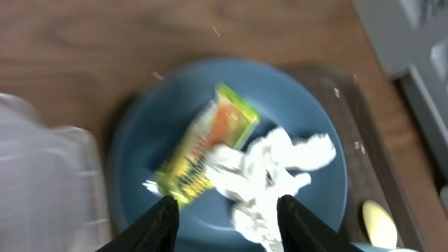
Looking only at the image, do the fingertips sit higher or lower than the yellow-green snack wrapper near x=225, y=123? lower
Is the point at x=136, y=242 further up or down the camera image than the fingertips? down
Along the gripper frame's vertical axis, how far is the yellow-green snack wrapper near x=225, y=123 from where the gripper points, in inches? down 1.1
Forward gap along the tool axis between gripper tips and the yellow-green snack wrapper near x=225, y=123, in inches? 5.5
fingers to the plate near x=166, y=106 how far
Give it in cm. 14.3
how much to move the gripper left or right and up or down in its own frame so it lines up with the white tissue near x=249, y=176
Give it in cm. right 2.3; down 6.5
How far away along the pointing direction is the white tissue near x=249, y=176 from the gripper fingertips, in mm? 102
